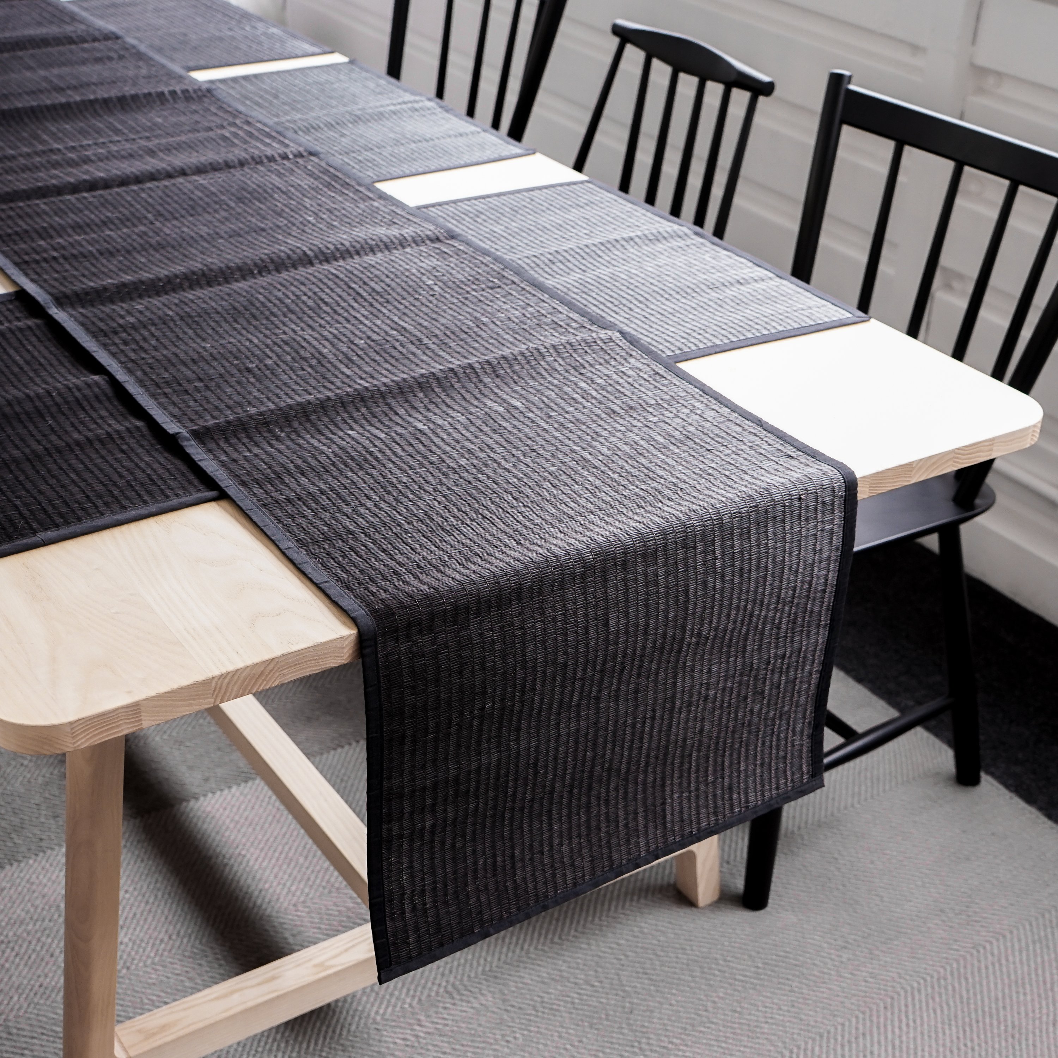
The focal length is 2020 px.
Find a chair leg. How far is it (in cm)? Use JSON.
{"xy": [959, 659], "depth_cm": 291.5}
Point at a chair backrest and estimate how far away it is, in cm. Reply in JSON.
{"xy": [705, 73], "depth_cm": 307.6}
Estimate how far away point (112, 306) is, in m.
2.433
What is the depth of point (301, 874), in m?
2.876
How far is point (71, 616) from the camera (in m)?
1.955
